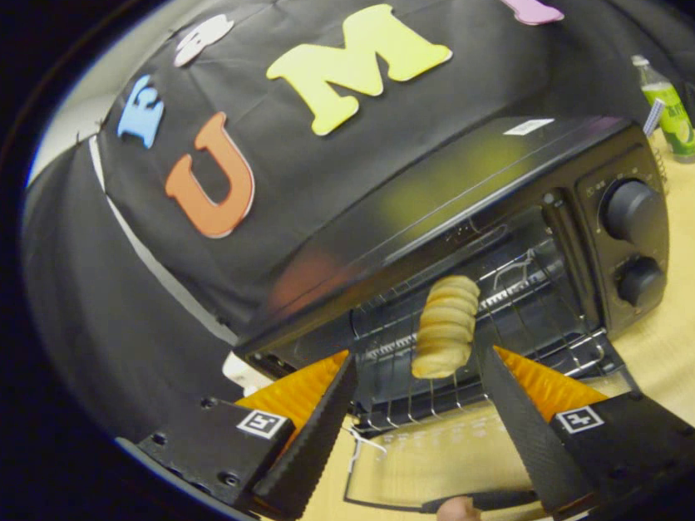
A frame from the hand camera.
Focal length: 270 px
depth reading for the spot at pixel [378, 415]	9 inches
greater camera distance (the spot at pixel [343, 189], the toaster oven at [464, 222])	the spot at pixel [343, 189]
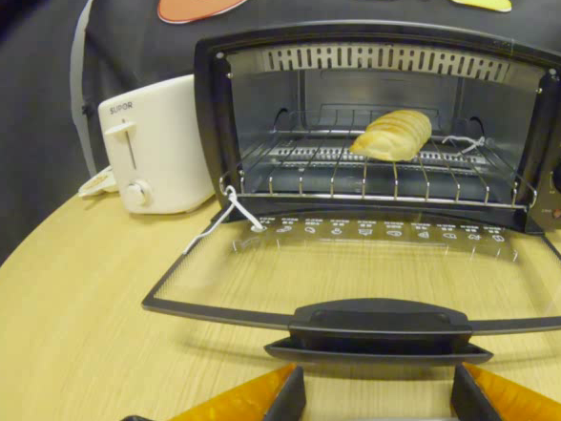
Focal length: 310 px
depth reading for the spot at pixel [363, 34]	7 inches
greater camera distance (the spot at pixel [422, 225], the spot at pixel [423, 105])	the spot at pixel [423, 105]
